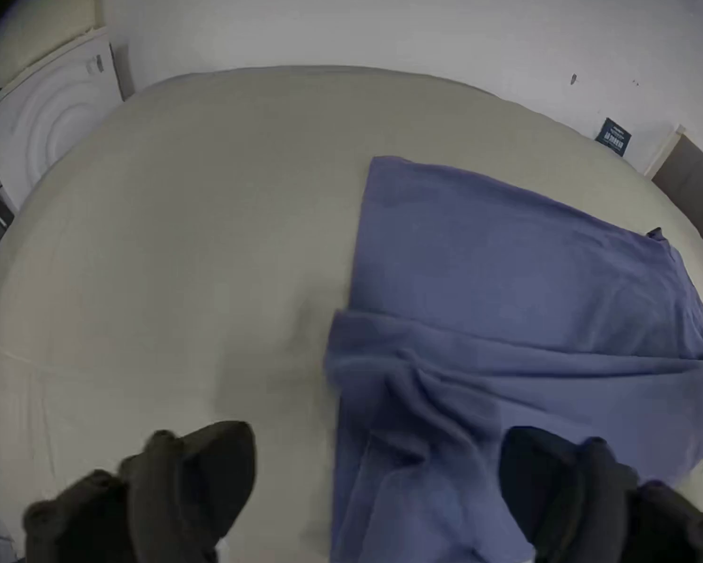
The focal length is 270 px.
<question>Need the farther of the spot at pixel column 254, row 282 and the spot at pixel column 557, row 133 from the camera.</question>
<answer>the spot at pixel column 557, row 133</answer>
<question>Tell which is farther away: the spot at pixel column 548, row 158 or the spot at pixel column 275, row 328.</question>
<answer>the spot at pixel column 548, row 158</answer>
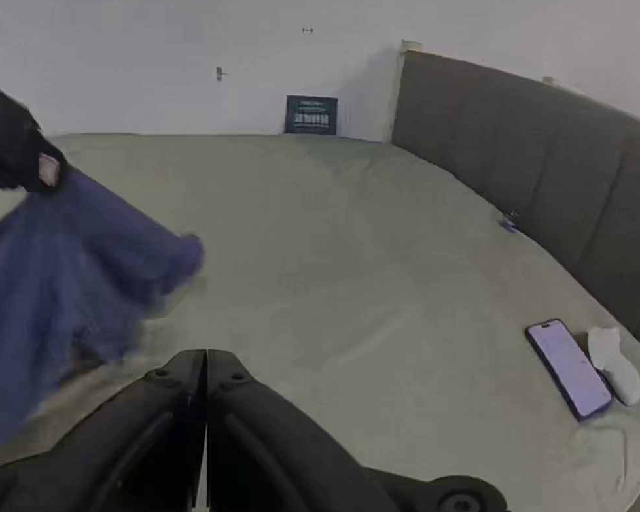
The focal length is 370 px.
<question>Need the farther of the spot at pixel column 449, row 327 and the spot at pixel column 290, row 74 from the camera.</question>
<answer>the spot at pixel column 290, row 74</answer>
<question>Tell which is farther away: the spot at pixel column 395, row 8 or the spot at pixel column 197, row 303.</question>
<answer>the spot at pixel column 395, row 8</answer>
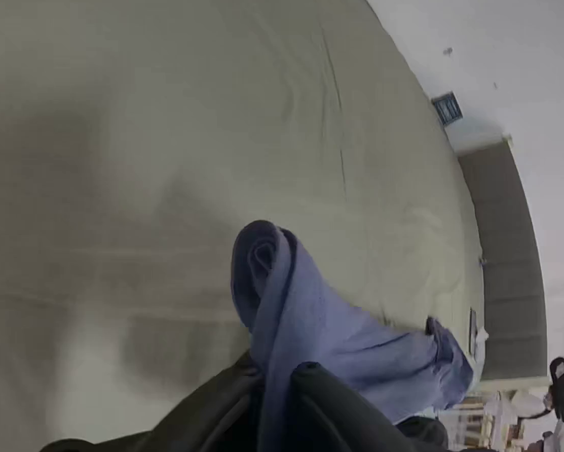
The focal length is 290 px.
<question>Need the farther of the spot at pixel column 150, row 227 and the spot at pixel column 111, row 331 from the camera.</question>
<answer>the spot at pixel column 150, row 227</answer>
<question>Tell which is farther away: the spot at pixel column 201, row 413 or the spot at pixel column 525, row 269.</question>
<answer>the spot at pixel column 525, row 269</answer>
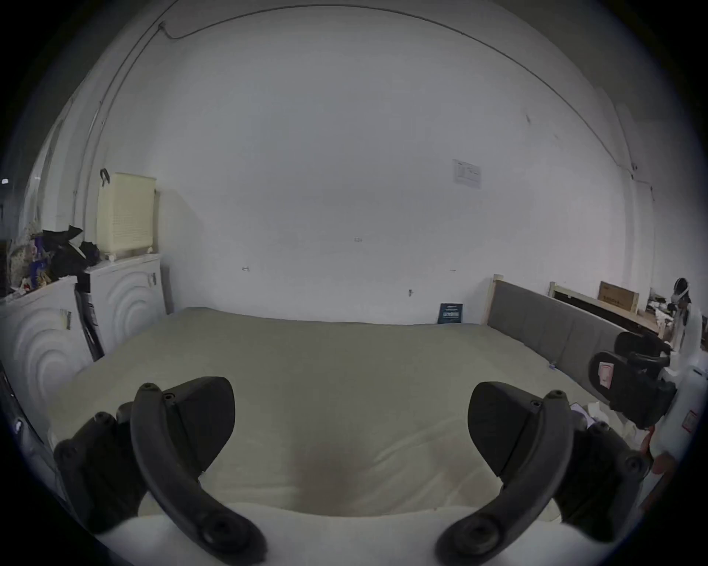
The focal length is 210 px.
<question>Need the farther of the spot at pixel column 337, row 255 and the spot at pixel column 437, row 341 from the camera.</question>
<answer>the spot at pixel column 337, row 255</answer>
